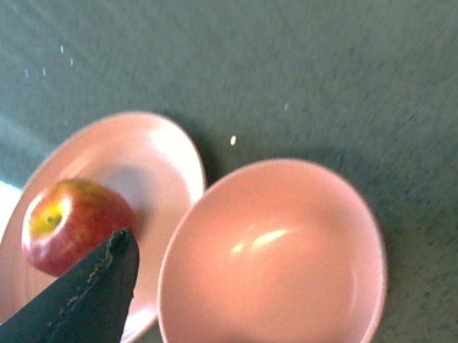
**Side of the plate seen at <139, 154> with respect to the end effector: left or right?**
left

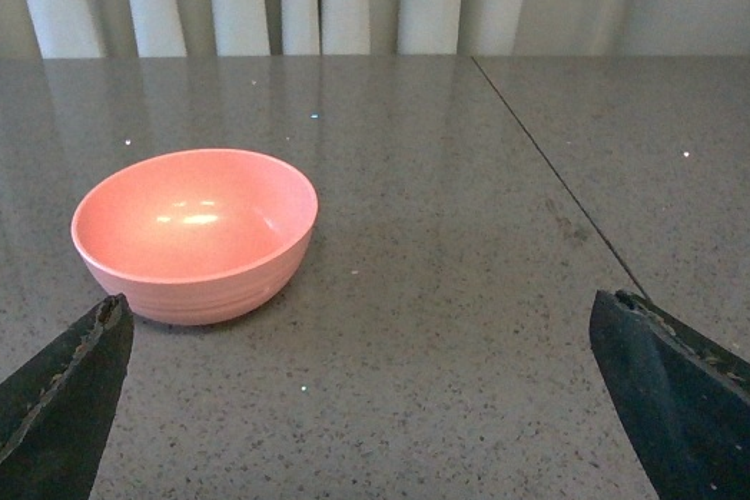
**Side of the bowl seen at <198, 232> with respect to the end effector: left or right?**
left

